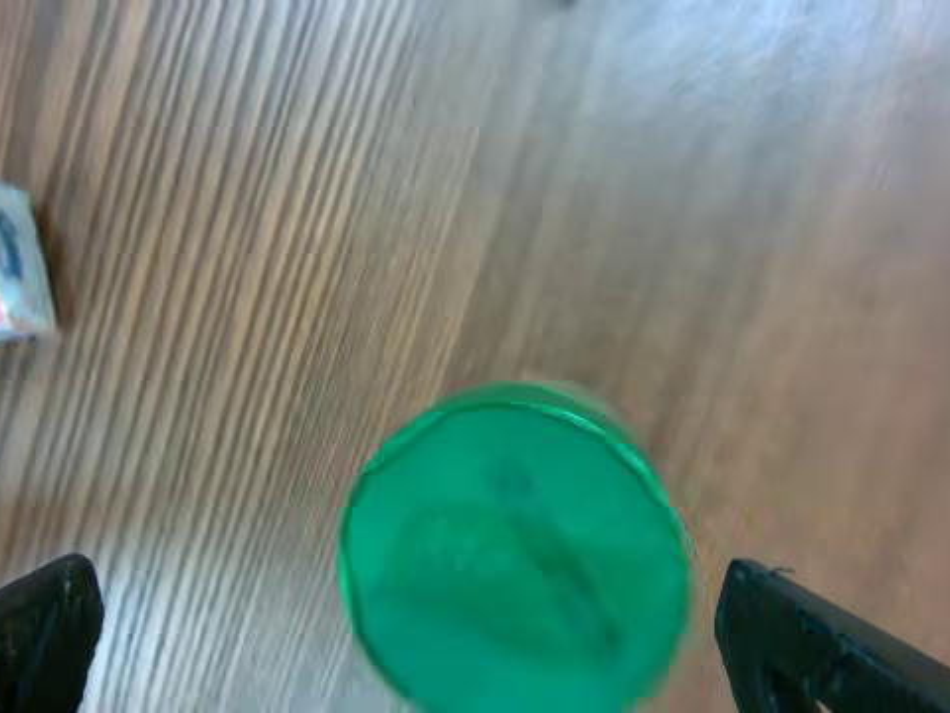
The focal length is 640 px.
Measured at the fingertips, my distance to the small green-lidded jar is 0.021 meters.
